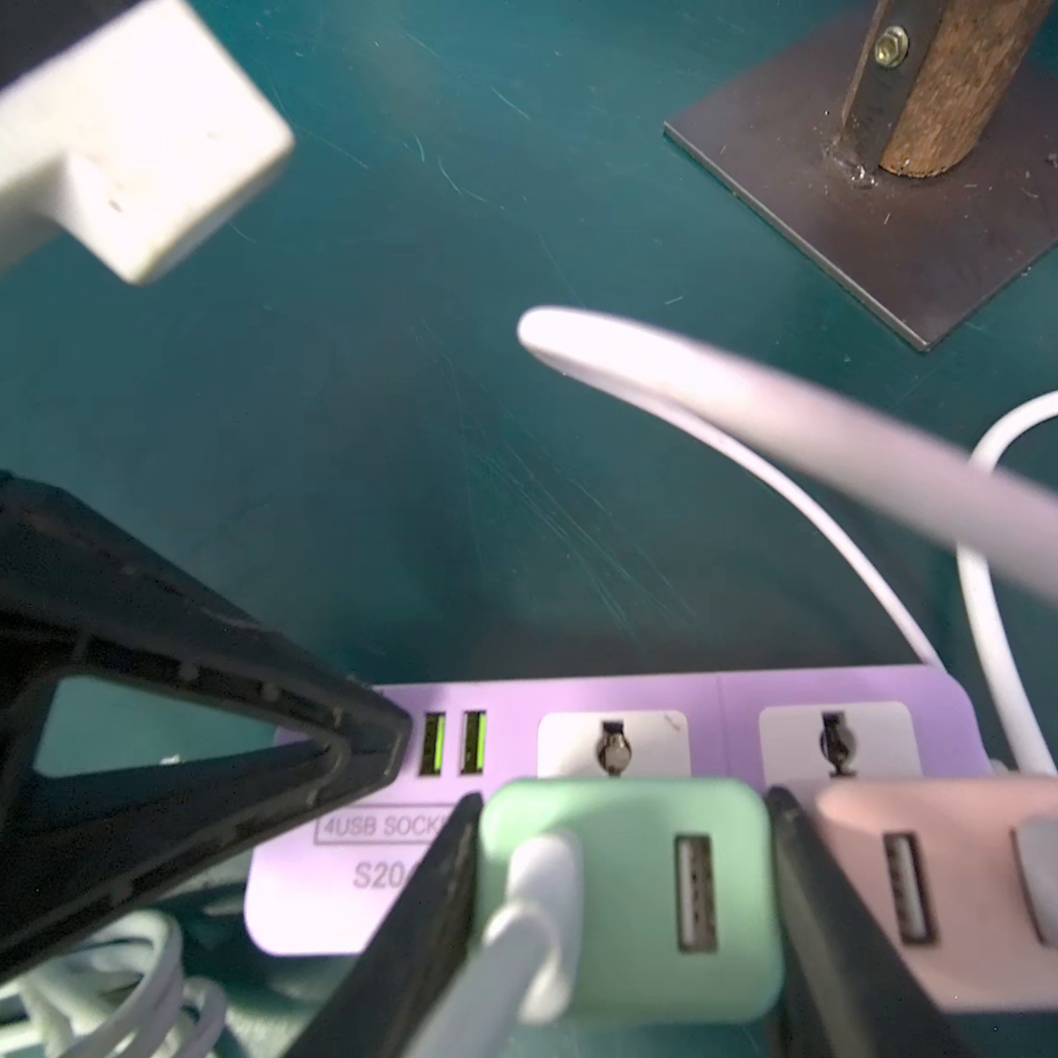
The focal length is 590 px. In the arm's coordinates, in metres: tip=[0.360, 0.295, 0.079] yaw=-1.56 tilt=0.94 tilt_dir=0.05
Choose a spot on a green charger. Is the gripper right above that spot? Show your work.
Green charger: pixel (637, 951)
Spot straight below the gripper: (645, 839)
Error right in the picture ~ -0.001 m
Error up in the picture ~ -0.012 m
Picture right, in the arm's axes = (cos(yaw), sin(yaw)) = (cos(-1.56), sin(-1.56)) = (0.011, -1.000)
Picture up, in the arm's axes = (-sin(yaw), cos(yaw)) = (1.000, 0.011)
Move = error right * picture right + error up * picture up = -0.001 * (0.011, -1.000) + (-0.012) * (1.000, 0.011) = (-0.012, 0.001) m
New position = tip + move = (0.360, 0.295) + (-0.012, 0.001) = (0.348, 0.296) m
Distance to move = sqrt((-0.012)**2 + 0.001**2) = 0.012 m
Lined up (within 0.02 m)? 0.012 < 0.02, so yes
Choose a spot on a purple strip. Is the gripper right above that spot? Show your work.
Purple strip: pixel (846, 689)
Spot straight below the gripper: (645, 839)
Error right in the picture ~ 0.047 m
Error up in the picture ~ 0.028 m
Picture right, in the arm's axes = (cos(yaw), sin(yaw)) = (cos(-1.56), sin(-1.56)) = (0.011, -1.000)
Picture up, in the arm's axes = (-sin(yaw), cos(yaw)) = (1.000, 0.011)
Move = error right * picture right + error up * picture up = 0.047 * (0.011, -1.000) + 0.028 * (1.000, 0.011) = (0.029, -0.047) m
New position = tip + move = (0.360, 0.295) + (0.029, -0.047) = (0.389, 0.248) m
Distance to move = sqrt(0.029**2 + (-0.047)**2) = 0.055 m
Lined up (within 0.02 m)? 0.055 >= 0.02, so no
